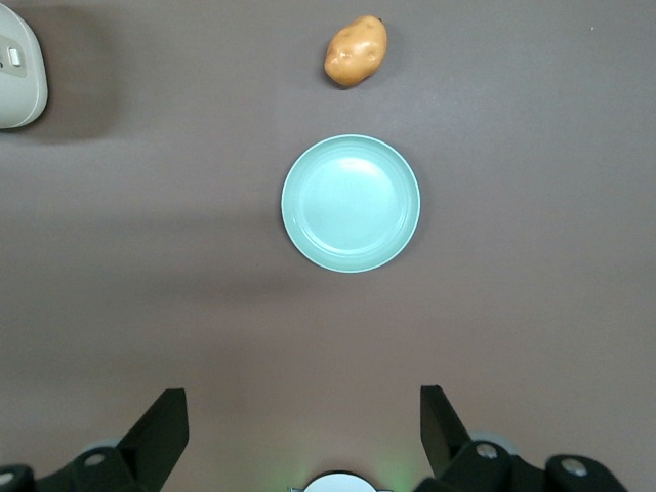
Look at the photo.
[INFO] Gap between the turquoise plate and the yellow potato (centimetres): 6.1
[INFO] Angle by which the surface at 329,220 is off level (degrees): 1
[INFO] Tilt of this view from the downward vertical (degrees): 13
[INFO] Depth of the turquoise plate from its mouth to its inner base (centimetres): 1.1
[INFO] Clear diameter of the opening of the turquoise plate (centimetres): 18.3
